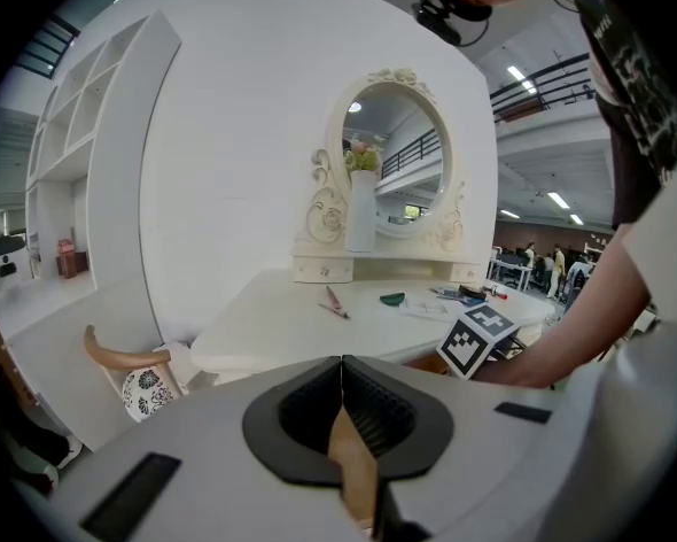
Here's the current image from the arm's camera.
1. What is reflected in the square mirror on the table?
The mirror is actually oval, and it reflects a black railing and part of the building's interior.
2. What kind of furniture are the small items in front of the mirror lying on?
They are lying on a white dressing table that stands against a white wall.
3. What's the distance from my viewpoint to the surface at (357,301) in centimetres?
Roughly 38.1 cm.
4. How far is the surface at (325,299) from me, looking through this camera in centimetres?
Roughly 38.2 cm.
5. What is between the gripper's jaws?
A light brown wooden-looking piece
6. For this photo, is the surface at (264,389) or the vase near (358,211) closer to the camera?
The surface at (264,389).
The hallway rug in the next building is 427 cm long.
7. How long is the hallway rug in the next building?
The hallway rug in the next building is 427 cm long.
